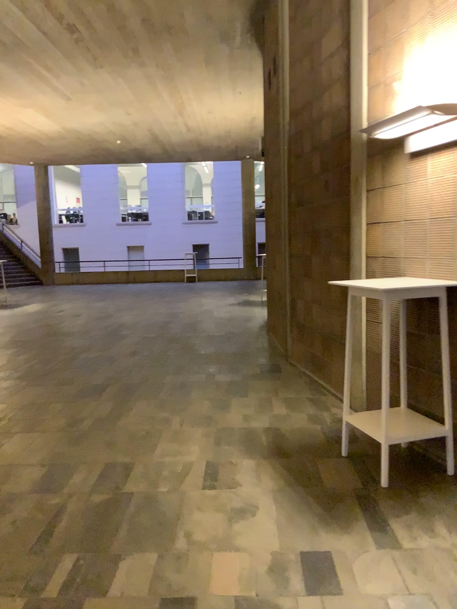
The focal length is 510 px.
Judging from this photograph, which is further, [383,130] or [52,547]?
[383,130]

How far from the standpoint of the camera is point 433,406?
3.31 m

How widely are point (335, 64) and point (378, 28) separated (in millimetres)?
718

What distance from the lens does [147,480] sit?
3.09 meters

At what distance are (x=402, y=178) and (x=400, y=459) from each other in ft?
6.18

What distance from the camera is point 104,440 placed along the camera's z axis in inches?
147

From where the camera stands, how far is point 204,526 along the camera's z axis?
2592 mm

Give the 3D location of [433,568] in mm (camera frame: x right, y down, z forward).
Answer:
(901, 1187, 2219)

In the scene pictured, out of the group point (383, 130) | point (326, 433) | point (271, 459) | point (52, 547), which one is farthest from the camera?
point (326, 433)

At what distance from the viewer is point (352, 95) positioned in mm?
3990

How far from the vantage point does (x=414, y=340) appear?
135 inches

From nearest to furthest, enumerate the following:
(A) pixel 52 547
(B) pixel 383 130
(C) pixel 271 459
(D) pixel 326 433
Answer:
(A) pixel 52 547 → (B) pixel 383 130 → (C) pixel 271 459 → (D) pixel 326 433

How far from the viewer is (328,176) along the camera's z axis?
464cm

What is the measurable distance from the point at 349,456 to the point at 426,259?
1.39 metres

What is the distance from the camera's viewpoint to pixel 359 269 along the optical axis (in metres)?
4.05

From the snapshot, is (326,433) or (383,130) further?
(326,433)

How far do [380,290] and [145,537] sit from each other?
1856mm

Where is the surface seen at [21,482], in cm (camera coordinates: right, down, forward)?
(-126, 113, 310)

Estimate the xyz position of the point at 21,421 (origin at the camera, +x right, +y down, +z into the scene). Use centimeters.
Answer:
(-170, 102, 417)

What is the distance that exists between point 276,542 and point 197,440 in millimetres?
1358

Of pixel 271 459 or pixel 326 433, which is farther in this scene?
pixel 326 433

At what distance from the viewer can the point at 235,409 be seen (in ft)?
14.4

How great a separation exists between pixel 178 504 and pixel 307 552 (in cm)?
79
